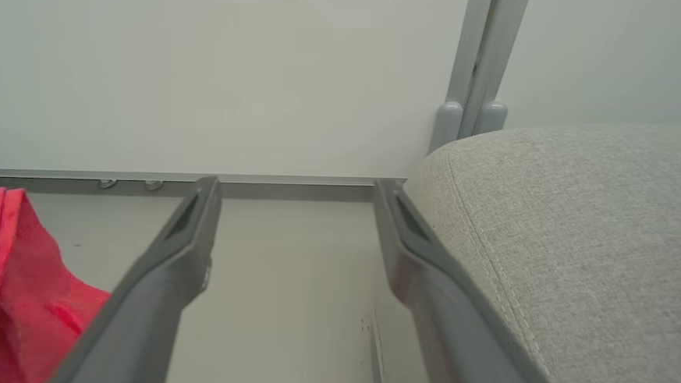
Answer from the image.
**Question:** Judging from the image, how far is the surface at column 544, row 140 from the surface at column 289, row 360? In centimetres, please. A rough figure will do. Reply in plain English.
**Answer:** Looks like 43 cm.

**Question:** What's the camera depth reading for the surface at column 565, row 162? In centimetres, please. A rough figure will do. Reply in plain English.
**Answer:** It's roughly 32 cm from the lens.

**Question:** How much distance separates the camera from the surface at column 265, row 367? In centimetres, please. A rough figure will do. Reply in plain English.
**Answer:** 55 cm or so.

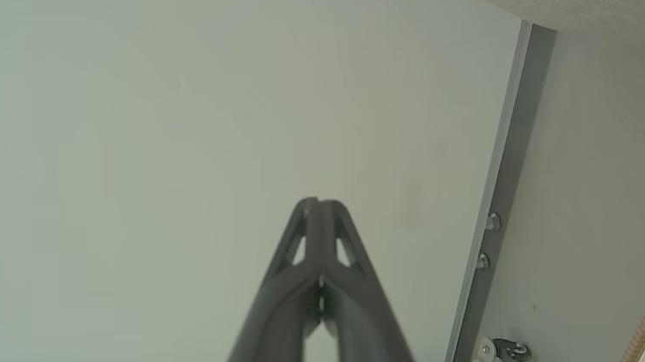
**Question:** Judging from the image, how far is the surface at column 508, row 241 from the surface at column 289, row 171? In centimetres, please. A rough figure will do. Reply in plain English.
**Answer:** Looks like 51 cm.

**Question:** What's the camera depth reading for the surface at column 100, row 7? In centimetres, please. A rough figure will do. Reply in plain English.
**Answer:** It's roughly 61 cm from the lens.

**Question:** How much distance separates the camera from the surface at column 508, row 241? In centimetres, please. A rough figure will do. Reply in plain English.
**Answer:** 93 cm or so.

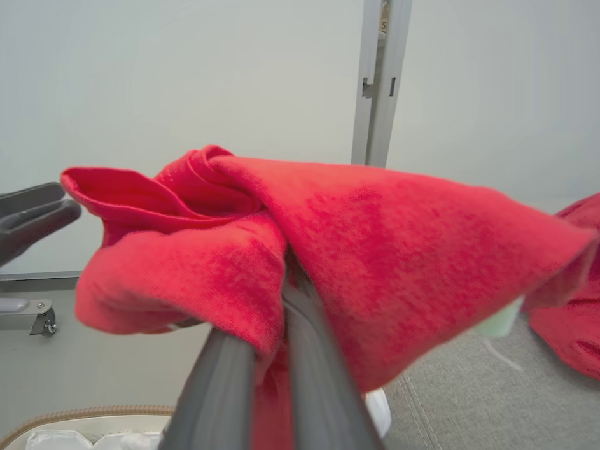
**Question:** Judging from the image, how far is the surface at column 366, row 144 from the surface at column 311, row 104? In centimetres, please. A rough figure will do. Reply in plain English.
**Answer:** Looks like 15 cm.

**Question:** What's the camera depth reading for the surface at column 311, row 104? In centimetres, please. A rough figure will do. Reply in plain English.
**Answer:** It's roughly 67 cm from the lens.

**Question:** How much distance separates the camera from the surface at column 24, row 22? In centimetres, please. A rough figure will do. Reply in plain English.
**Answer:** 53 cm or so.

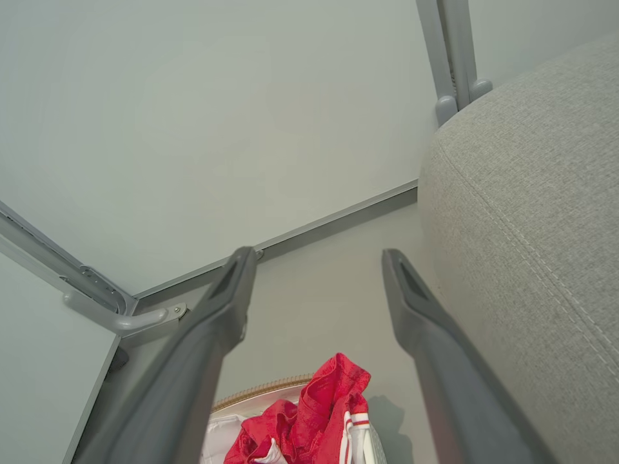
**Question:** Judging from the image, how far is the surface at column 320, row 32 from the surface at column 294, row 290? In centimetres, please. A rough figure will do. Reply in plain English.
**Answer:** Looks like 55 cm.

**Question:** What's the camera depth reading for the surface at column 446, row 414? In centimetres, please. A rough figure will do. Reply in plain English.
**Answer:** It's roughly 6 cm from the lens.

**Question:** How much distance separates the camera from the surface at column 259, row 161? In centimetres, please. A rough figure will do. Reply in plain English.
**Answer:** 72 cm or so.

